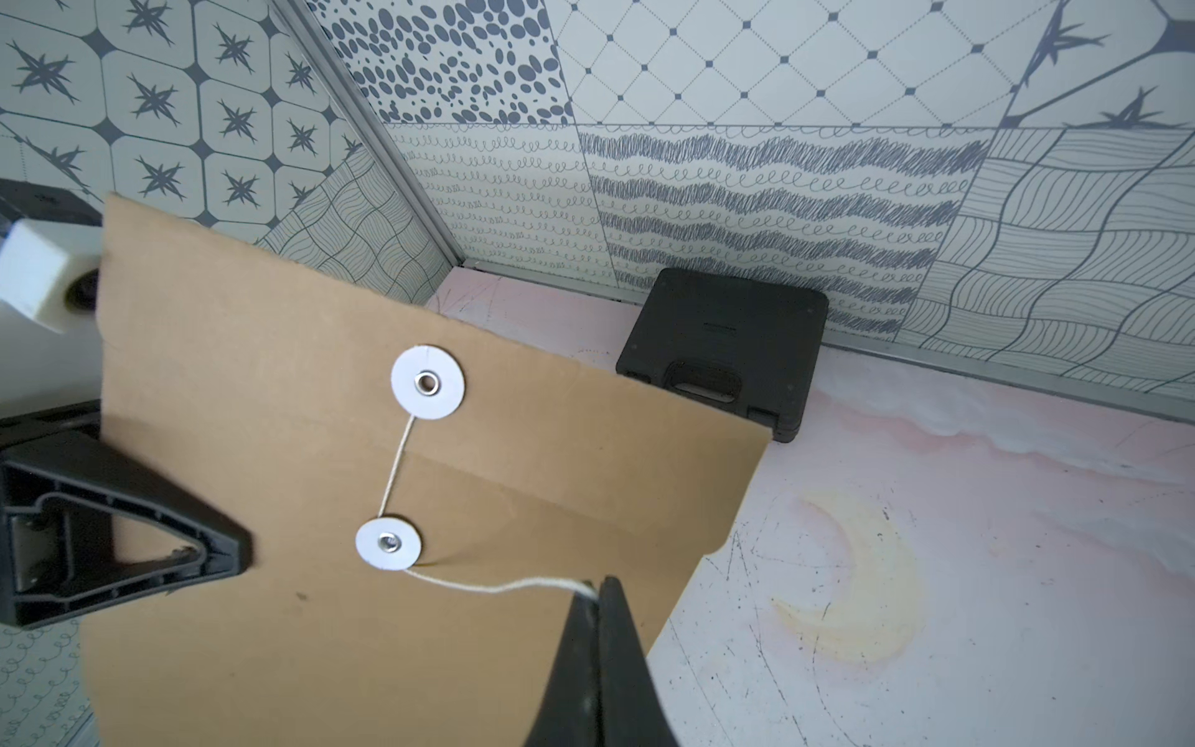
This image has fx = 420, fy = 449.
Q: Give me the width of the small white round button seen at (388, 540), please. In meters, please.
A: 0.024 m
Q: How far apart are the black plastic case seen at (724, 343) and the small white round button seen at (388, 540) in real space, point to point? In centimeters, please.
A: 45.8 cm
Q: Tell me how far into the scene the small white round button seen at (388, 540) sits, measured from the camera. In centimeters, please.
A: 15.6 cm
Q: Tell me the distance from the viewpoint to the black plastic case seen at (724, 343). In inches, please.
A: 21.0 in
